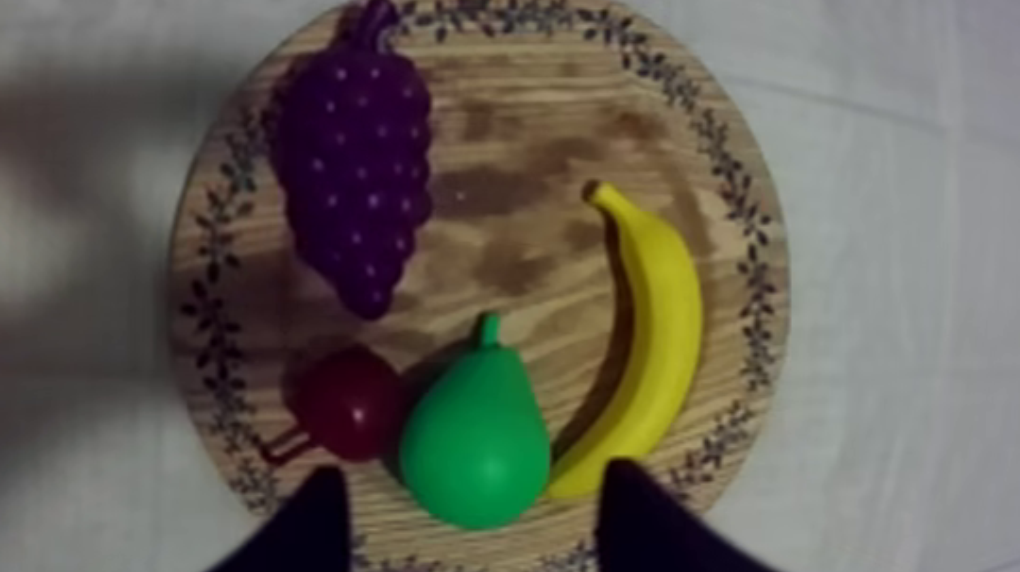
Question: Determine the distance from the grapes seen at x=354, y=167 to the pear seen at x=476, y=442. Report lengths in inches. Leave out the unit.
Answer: 5.0

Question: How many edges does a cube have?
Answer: A cube has twelve edges.

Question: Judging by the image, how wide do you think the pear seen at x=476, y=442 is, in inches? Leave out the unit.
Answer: 2.6

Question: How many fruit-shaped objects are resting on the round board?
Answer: There are four fruit-shaped objects on the round board.

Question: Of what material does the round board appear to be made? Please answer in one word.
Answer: Wood

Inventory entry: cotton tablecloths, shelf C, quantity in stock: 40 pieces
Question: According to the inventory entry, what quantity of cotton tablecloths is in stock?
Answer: 40 pieces

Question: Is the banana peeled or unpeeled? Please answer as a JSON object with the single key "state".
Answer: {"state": "unpeeled"}

